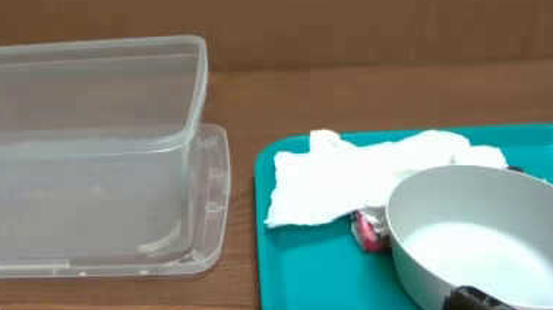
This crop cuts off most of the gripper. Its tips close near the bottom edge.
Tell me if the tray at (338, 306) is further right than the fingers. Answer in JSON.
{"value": true}
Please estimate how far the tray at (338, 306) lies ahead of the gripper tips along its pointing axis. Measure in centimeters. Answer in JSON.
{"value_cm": 14.3}
